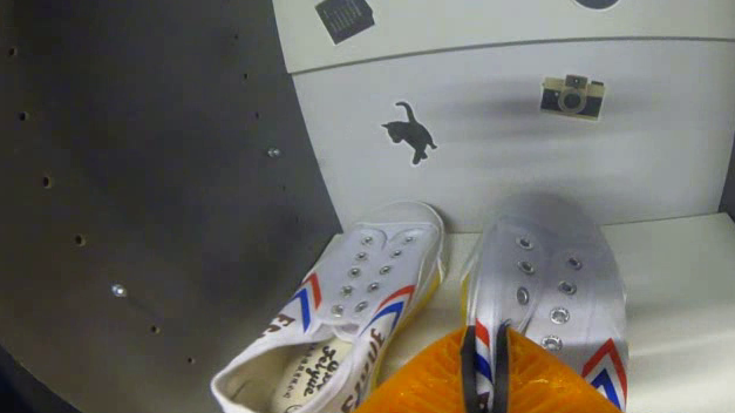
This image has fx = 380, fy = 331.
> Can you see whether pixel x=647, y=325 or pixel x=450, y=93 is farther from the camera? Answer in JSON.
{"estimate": "pixel x=450, y=93"}
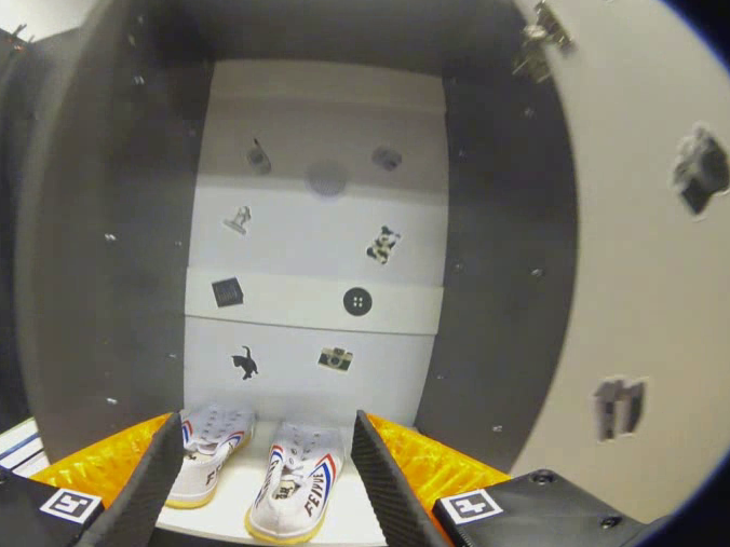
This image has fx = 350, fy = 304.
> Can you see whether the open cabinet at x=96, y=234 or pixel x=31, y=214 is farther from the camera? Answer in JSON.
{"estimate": "open cabinet at x=96, y=234"}
